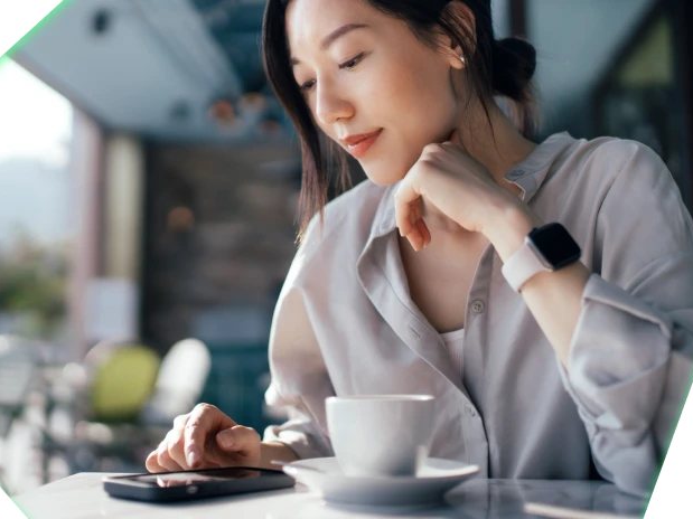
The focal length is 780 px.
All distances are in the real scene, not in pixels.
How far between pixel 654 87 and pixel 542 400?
2.41 ft

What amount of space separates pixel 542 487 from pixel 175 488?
26cm

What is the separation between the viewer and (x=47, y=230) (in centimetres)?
607

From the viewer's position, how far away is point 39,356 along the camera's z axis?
147 inches

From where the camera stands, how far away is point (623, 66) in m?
1.33

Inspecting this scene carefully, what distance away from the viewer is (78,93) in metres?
5.62

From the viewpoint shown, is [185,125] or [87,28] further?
[185,125]

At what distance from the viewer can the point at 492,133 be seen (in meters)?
0.81

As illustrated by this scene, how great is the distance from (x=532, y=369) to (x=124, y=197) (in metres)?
6.10

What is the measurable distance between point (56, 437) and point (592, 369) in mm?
2783

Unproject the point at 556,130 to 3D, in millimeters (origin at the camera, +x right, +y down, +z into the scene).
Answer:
(283, -174, 1065)

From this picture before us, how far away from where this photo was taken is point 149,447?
3.08m

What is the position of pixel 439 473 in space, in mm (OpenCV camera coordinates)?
(57, 131, 479)

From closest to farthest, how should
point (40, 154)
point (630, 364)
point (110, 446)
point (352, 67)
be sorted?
point (630, 364), point (352, 67), point (110, 446), point (40, 154)

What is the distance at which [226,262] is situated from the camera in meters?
6.63

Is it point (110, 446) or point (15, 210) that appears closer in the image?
point (110, 446)

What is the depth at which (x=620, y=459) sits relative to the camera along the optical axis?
0.55 m

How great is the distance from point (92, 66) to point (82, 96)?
80cm

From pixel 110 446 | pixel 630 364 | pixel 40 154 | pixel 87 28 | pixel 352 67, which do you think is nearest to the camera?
pixel 630 364

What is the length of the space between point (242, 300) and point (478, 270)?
19.6 ft

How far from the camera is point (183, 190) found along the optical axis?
6.63 meters

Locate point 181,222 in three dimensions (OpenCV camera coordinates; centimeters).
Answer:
(-142, -32, 662)

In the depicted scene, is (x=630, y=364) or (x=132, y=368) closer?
(x=630, y=364)
